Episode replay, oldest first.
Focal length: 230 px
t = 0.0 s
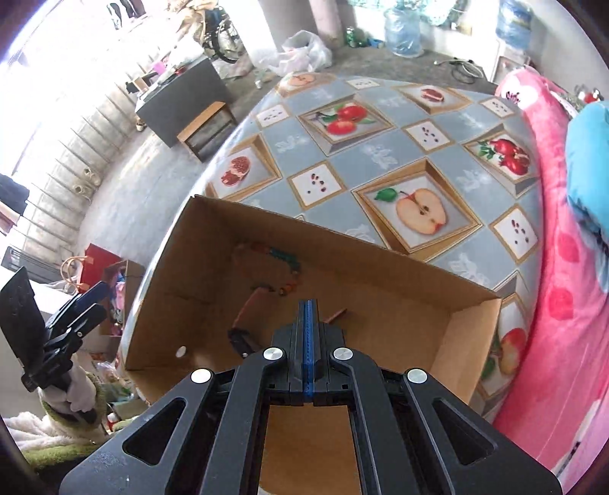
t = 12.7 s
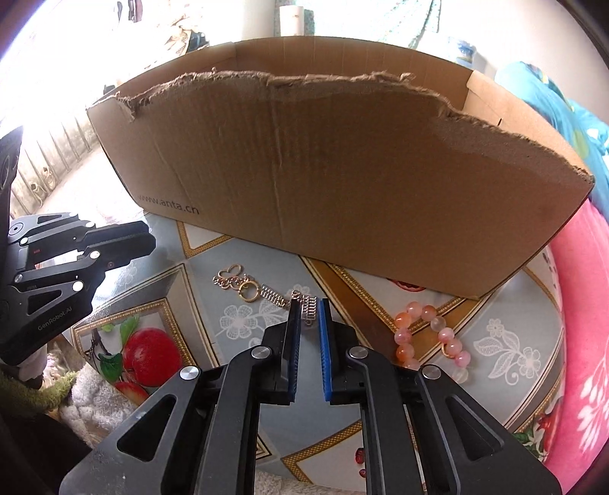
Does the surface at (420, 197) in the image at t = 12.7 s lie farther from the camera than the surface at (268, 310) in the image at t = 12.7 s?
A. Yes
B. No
B
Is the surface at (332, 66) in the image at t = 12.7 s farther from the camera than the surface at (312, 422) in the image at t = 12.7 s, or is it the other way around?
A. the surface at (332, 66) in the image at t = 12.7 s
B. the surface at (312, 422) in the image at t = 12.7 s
A
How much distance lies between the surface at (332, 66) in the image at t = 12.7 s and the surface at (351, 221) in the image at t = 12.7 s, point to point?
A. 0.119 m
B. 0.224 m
B
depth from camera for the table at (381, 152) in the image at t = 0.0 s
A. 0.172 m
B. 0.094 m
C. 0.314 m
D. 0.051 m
C
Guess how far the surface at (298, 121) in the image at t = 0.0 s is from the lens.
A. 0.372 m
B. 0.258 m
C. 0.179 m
A
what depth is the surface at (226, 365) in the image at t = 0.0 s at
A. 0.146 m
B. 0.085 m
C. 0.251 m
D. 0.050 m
C
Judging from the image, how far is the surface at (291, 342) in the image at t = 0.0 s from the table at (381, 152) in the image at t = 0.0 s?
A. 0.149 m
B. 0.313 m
B
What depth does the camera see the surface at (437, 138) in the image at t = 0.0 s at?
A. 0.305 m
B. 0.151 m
A
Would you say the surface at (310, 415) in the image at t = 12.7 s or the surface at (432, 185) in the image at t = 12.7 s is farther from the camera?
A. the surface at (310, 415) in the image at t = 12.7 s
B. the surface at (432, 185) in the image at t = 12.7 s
A
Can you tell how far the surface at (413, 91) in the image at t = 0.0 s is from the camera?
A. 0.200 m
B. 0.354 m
B
